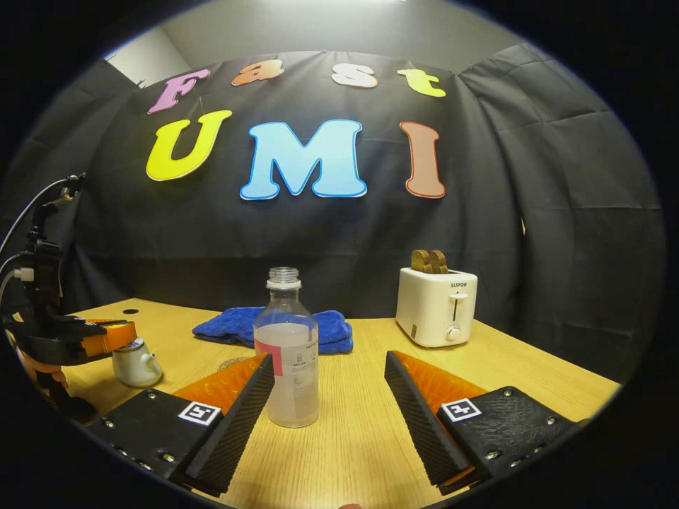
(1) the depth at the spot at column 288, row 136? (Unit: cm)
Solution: 59.8
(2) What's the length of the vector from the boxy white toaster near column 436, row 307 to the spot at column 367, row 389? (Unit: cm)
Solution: 20.5
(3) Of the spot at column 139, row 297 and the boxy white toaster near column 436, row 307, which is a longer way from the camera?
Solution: spot at column 139, row 297
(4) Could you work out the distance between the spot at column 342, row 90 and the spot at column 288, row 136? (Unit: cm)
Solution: 30.0
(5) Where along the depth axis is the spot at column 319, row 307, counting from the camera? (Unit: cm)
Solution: 62.0
